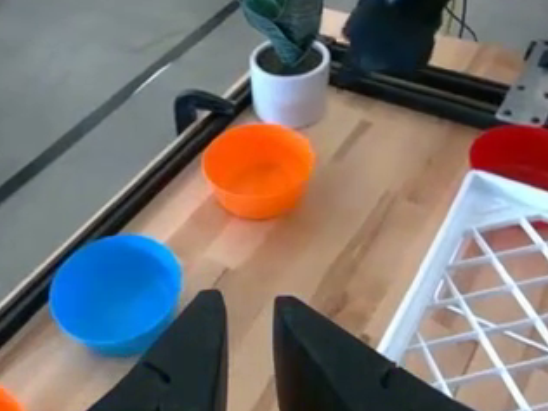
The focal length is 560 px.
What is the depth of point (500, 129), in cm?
59.1
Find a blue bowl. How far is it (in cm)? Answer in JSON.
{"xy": [115, 293], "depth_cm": 54.6}
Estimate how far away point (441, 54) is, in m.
0.77
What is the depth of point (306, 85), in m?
0.66
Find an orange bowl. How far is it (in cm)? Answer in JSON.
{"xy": [257, 160], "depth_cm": 65.8}
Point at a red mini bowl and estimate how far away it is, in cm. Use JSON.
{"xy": [528, 153], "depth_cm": 59.5}
